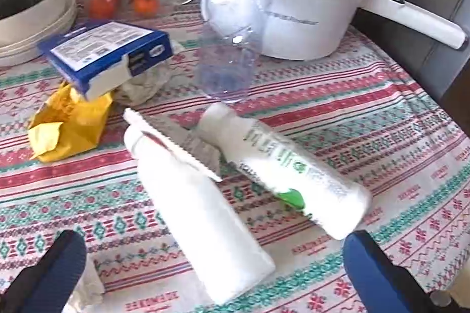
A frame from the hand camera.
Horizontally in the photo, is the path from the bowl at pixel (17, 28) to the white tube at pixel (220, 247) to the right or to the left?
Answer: Right
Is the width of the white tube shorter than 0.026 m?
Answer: No
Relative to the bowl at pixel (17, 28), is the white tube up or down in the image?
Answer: Down
